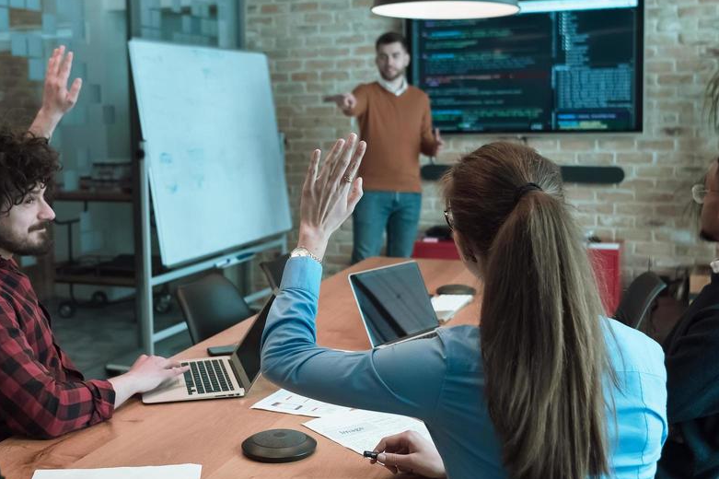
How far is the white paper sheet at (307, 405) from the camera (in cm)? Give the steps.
Endpoints: (261, 399), (351, 411)
Real size ≈ 20.8 cm
Apparent size = √((351 - 261)² + (411 - 399)²) = 91 px
Focal length ≈ 910 px
Depth = focal length × real size / apparent size = 910 × 20.8 / 91 = 208.0 cm
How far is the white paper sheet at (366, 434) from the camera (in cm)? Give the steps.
Endpoints: (304, 424), (428, 437)
Real size ≈ 26.6 cm
Apparent size = √((428 - 304)² + (437 - 424)²) = 125 px
Depth = focal length × real size / apparent size = 910 × 26.6 / 125 = 193.6 cm
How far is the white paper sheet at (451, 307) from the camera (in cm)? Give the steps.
Endpoints: (430, 299), (473, 298)
Real size ≈ 14.6 cm
Apparent size = √((473 - 430)² + (299 - 298)²) = 43 px
Depth = focal length × real size / apparent size = 910 × 14.6 / 43 = 309.0 cm
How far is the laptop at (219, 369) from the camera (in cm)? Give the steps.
Endpoints: (141, 399), (274, 301)
Real size ≈ 40.5 cm
Apparent size = √((274 - 141)² + (399 - 301)²) = 165 px
Depth = focal length × real size / apparent size = 910 × 40.5 / 165 = 223.4 cm
